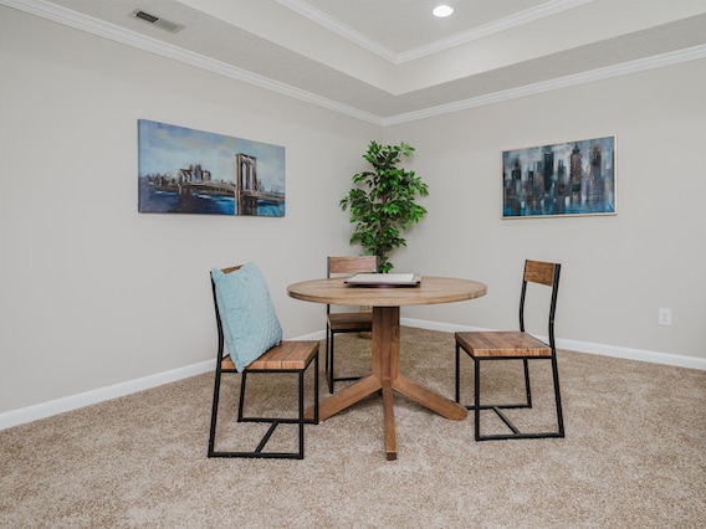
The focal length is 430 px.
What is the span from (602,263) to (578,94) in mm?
1360

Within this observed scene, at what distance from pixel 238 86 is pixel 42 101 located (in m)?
1.32

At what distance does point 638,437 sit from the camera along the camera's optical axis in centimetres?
192

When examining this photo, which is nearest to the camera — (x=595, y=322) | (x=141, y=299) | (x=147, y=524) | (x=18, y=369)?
(x=147, y=524)

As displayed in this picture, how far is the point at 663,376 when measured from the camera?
9.04 ft

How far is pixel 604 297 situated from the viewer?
3329 mm

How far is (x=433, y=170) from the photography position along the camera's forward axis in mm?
4287

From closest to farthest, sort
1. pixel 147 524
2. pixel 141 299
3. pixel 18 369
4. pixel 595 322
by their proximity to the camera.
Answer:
pixel 147 524 → pixel 18 369 → pixel 141 299 → pixel 595 322

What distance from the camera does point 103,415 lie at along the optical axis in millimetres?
2380

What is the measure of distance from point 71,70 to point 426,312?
343 cm

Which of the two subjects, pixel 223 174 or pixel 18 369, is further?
pixel 223 174

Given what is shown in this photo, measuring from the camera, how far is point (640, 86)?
3.10 meters

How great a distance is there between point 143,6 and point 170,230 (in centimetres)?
130

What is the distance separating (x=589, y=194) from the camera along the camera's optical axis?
3335mm

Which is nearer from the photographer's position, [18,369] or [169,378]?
[18,369]

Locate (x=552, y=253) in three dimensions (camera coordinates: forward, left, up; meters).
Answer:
(3.57, -1.68, 0.09)

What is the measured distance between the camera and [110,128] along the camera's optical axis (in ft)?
8.68

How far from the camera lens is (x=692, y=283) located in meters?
2.95

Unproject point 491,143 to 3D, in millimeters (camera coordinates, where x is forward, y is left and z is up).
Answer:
(3878, -1264, 1102)

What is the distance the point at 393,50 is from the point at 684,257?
275cm

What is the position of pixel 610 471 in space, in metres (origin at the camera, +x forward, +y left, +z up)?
(1.65, -1.01, -0.81)

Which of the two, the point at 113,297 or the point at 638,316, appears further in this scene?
the point at 638,316

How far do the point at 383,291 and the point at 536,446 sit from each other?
0.96 metres
